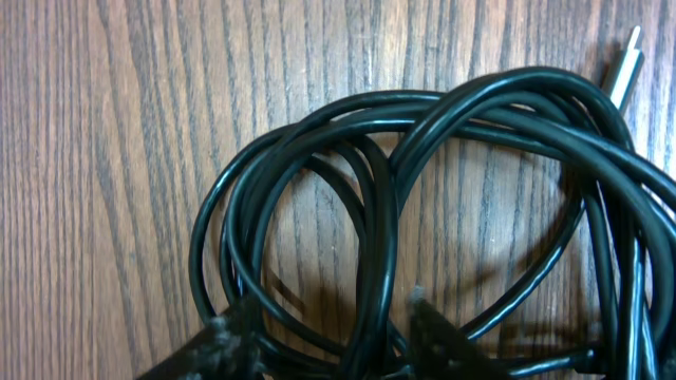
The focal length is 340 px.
The horizontal offset in the image from the tool tip to the silver-tipped plug is 9 centimetres right.
The forward distance from the fingertips along the gripper's axis to the silver-tipped plug is 4 centimetres.
